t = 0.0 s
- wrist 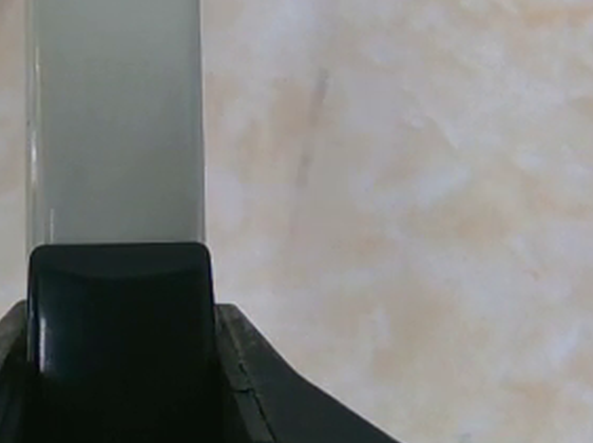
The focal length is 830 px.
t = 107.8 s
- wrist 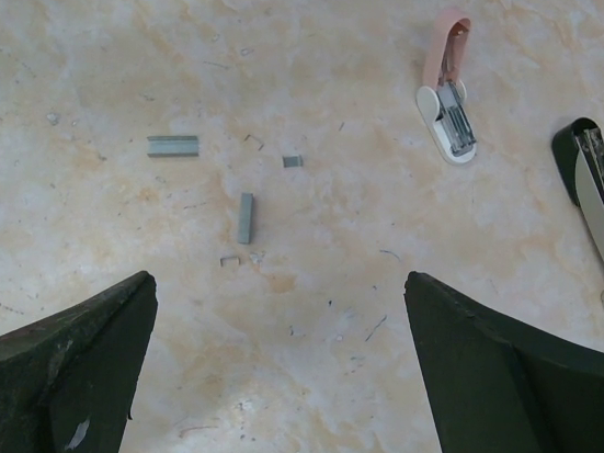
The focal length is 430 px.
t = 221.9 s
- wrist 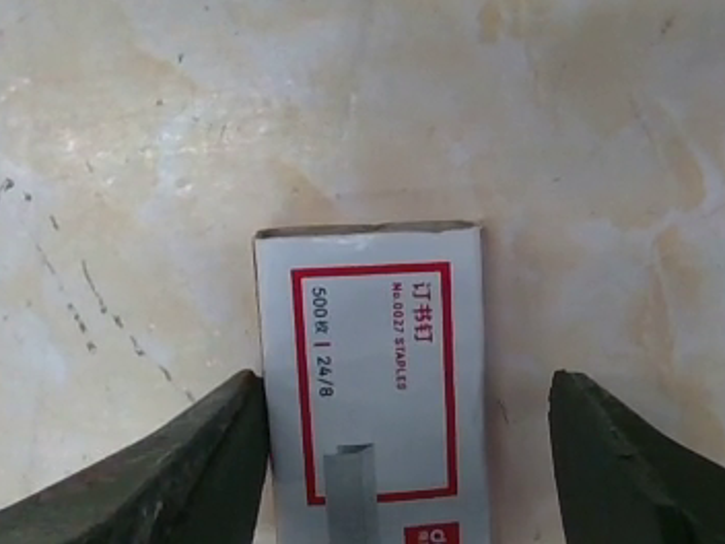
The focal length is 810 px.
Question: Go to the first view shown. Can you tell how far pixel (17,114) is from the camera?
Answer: I'd estimate 28.1 centimetres.

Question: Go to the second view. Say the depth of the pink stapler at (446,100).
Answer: Close to 32.1 centimetres.

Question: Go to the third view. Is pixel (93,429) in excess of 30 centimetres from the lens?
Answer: no

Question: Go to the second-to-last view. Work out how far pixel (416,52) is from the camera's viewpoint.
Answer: It's 34.5 centimetres away.

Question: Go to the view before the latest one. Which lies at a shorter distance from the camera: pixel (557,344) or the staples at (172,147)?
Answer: Pixel (557,344) is in front.

